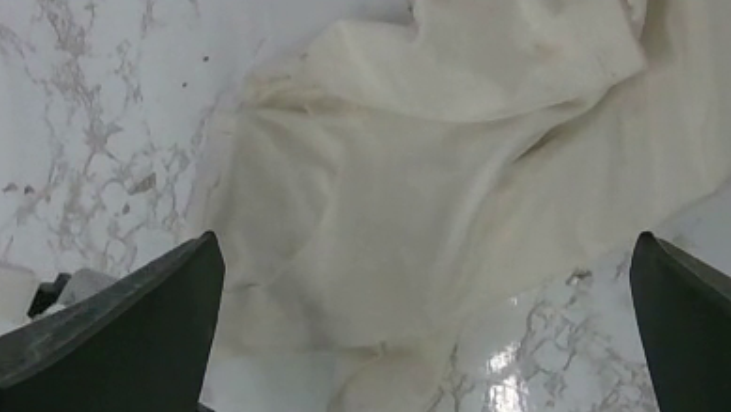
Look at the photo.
### camera to the cloth near (589, 106) distance pls
349 mm

### left or right of the jaws: the cloth near (589, 106)
right

